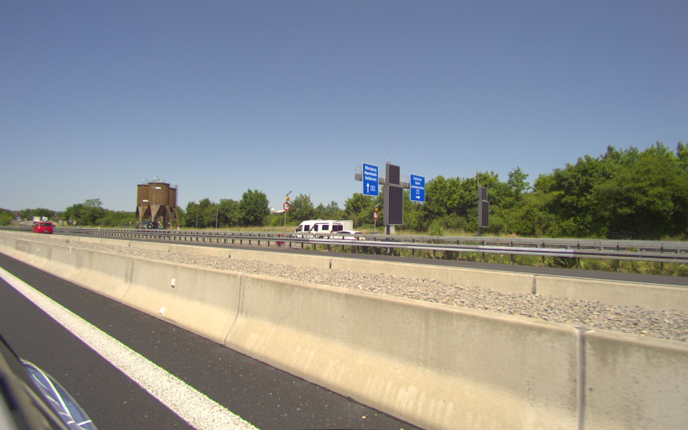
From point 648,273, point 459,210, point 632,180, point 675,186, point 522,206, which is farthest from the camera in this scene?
point 459,210

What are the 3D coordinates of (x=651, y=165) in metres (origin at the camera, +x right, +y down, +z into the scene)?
(33.47, -5.07, 38.28)

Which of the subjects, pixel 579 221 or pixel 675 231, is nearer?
pixel 675 231

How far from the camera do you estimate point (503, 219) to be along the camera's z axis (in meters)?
53.7

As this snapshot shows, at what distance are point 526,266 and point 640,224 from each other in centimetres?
3418

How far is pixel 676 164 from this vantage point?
37.7m

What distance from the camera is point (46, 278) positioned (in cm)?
967

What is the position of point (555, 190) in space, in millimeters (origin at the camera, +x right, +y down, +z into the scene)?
(28603, -3048, 47258)

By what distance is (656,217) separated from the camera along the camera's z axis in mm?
38285

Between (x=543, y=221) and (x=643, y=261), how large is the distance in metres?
35.7

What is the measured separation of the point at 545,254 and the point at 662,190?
31.9 metres

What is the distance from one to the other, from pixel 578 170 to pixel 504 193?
1291 cm

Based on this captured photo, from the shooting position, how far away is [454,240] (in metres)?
18.6

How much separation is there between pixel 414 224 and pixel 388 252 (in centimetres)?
4793

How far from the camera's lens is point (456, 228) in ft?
198

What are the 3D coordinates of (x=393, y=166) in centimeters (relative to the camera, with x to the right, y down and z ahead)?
(352, -289, 2272)

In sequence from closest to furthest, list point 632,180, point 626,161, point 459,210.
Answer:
point 632,180 → point 626,161 → point 459,210

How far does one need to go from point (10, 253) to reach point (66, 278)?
10.6 m

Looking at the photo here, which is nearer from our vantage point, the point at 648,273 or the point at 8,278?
the point at 8,278

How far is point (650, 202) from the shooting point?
37.0 metres

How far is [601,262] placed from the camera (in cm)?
1590

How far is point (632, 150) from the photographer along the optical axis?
45.1 meters
